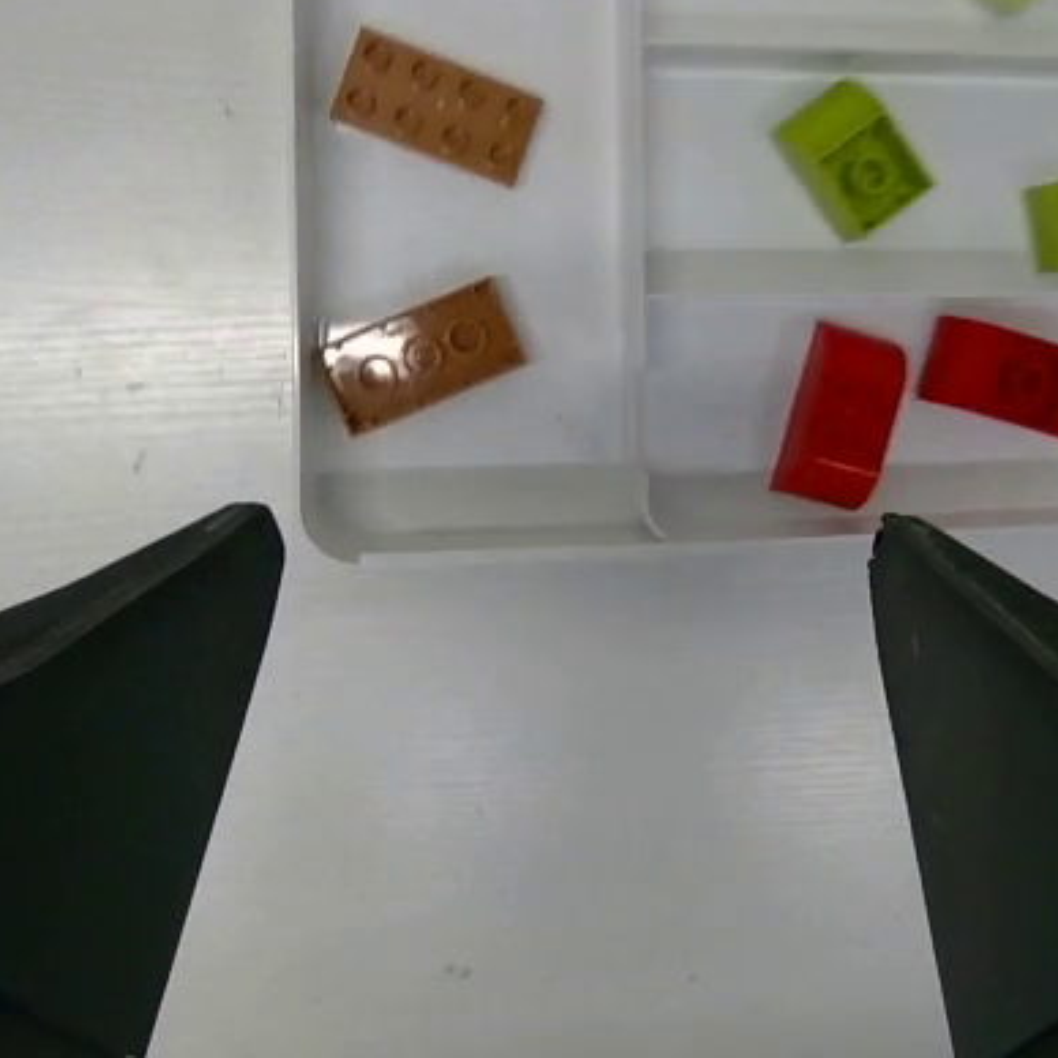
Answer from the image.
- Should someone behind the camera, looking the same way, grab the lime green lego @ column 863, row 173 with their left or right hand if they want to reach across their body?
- left
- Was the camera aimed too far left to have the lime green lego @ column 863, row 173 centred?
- yes
